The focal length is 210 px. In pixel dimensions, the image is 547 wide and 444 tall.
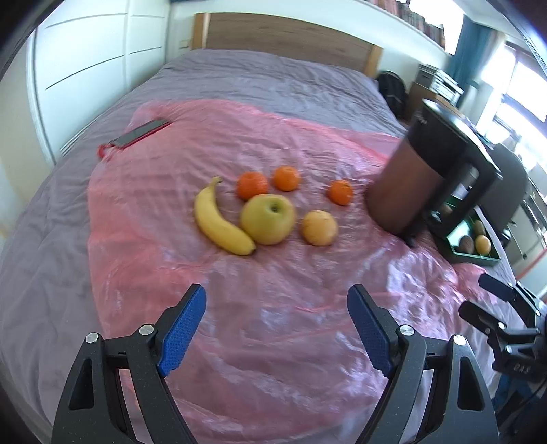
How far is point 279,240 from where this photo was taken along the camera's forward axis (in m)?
0.272

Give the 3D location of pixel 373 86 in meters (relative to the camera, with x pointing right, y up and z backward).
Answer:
(0.777, 1.120, -1.208)

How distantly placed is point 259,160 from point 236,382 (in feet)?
1.118

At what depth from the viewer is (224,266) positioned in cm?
24.3

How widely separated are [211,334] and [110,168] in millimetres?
351

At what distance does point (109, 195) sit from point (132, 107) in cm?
46.3

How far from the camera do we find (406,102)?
1.445 m

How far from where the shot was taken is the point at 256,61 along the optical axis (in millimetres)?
1002

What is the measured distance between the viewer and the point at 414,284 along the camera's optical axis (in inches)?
10.30

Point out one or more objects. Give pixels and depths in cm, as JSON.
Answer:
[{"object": "banana", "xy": [220, 221], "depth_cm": 26.3}, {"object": "yellow-green apple", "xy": [268, 219], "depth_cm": 25.5}, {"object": "pink plastic sheet", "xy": [274, 328], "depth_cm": 19.9}, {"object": "pale yellow round fruit", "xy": [320, 228], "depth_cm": 28.2}, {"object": "phone", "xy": [142, 133], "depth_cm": 40.5}]

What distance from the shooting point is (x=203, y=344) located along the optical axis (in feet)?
0.561

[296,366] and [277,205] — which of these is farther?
[277,205]

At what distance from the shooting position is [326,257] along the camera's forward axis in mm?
280

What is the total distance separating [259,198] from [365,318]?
205 millimetres

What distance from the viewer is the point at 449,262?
11.72 inches

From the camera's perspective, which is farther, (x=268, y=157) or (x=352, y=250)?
(x=268, y=157)

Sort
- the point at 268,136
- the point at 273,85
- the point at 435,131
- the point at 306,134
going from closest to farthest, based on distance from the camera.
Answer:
the point at 435,131 < the point at 268,136 < the point at 306,134 < the point at 273,85

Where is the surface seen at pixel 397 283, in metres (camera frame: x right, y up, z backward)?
(0.176, -0.077, -0.254)
